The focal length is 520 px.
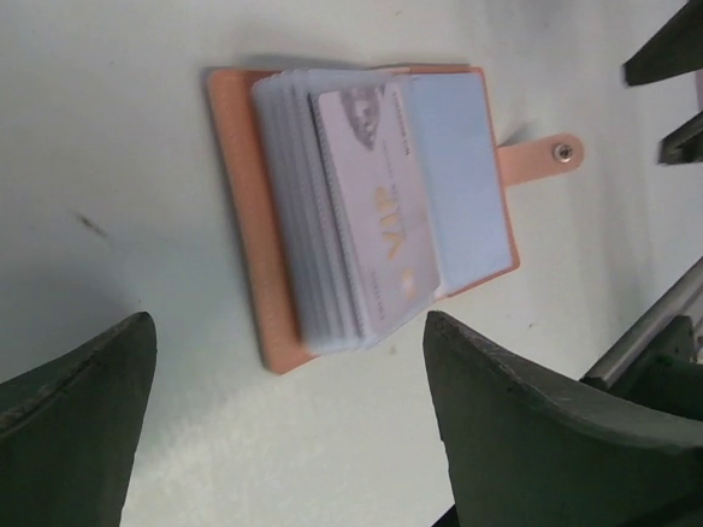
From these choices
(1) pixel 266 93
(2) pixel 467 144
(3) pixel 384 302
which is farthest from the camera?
(2) pixel 467 144

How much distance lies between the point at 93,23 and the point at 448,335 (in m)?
0.129

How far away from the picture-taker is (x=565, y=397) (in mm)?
89

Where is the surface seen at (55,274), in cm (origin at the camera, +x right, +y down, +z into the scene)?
(-7.9, 0.3, 13.0)

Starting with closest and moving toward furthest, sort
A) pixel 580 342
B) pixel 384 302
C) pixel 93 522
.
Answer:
1. pixel 93 522
2. pixel 384 302
3. pixel 580 342

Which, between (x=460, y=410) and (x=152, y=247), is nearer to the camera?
(x=460, y=410)

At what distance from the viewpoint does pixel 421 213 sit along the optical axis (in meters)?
0.214

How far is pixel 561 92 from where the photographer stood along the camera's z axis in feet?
1.122

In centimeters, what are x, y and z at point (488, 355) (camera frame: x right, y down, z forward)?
(2.8, 1.9, 11.1)

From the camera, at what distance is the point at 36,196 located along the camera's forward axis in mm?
127

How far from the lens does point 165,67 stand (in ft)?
0.502

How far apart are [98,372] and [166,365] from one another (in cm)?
5.2

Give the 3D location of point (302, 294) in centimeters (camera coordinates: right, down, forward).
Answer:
(-1.7, 1.0, 17.6)

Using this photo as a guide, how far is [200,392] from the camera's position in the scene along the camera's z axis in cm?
16.0

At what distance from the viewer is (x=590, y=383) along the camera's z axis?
1.195 feet

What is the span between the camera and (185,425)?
0.156 metres

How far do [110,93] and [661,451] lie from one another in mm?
148

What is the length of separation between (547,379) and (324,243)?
0.090m

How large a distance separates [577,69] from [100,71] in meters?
0.318

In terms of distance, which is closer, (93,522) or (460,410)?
(93,522)

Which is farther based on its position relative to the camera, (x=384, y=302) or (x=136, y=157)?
(x=384, y=302)

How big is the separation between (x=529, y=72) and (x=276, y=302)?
225 millimetres

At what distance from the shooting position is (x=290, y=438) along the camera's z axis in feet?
0.606
